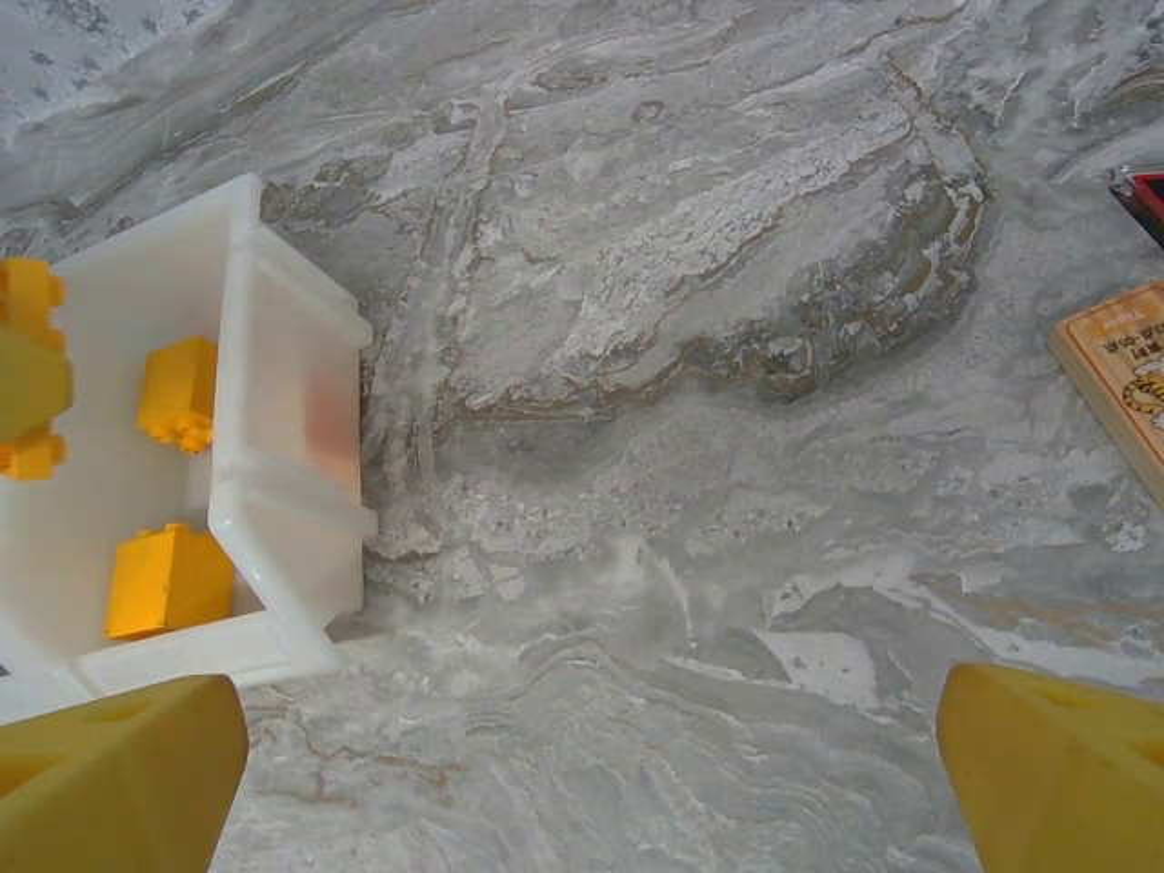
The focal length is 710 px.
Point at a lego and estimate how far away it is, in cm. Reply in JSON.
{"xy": [175, 408], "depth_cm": 30.8}
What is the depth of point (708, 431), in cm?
24.7
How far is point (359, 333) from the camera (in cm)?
32.0
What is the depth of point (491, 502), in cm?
27.0
